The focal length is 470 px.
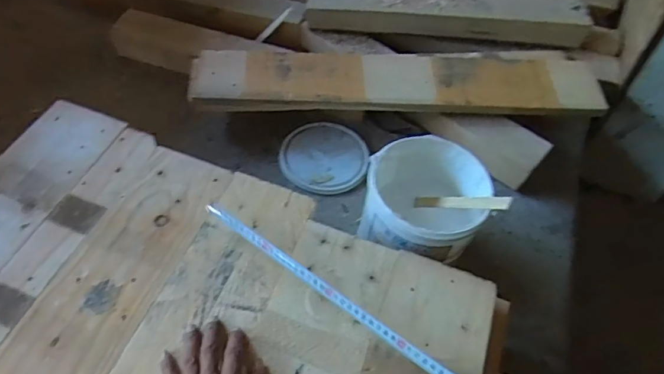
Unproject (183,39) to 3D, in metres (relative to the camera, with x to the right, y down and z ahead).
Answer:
(-0.351, -0.345, 1.079)

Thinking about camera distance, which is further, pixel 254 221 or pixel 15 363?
pixel 254 221

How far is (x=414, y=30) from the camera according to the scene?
41.51 inches

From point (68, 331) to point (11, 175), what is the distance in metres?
0.278

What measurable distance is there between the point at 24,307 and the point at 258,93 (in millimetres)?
547

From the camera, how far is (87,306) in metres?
0.554

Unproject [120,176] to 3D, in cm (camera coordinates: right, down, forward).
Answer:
(-31.5, -1.5, 67.5)

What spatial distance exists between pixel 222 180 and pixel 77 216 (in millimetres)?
205

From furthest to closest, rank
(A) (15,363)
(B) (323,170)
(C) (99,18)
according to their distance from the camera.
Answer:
(C) (99,18) → (B) (323,170) → (A) (15,363)

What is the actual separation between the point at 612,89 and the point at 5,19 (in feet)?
4.743

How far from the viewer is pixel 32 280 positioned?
568 millimetres

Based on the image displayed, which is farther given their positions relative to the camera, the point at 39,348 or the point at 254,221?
the point at 254,221

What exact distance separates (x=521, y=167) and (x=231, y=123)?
1.926 feet

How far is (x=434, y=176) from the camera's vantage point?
2.565 ft

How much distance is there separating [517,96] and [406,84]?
218mm

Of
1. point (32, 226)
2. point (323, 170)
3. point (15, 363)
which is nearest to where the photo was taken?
point (15, 363)

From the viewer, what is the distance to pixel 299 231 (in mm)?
647

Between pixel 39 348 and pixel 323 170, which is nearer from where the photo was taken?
pixel 39 348

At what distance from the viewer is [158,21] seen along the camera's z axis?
107.4cm

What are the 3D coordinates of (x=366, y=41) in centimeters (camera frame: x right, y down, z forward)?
(7.7, -33.7, 108.8)

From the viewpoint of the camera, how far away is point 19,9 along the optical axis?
114.2 cm

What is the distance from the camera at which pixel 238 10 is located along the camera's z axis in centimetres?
117.9

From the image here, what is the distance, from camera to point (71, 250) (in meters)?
0.600
